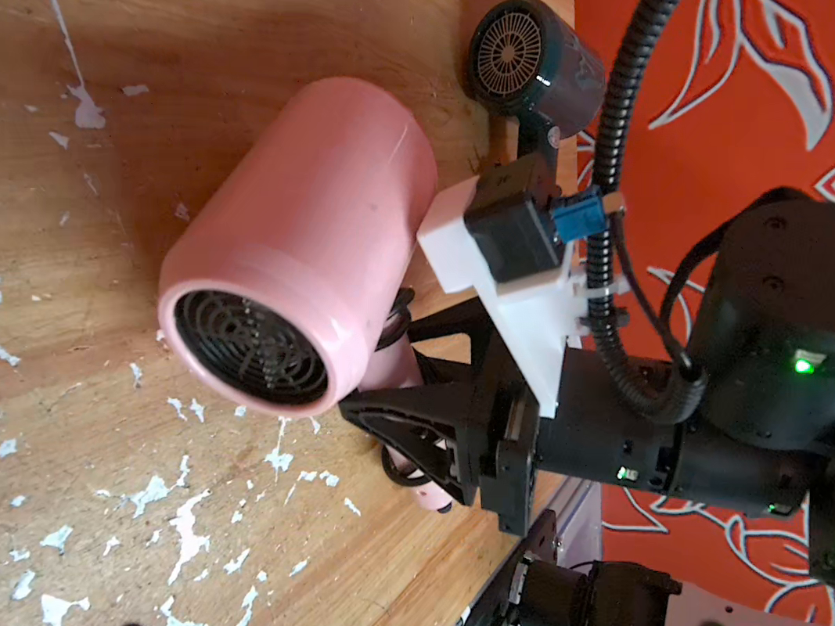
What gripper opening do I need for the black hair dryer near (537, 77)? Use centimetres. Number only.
9.6
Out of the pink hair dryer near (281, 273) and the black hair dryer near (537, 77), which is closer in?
pink hair dryer
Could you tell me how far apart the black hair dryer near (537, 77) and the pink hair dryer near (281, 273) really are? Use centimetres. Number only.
26.1
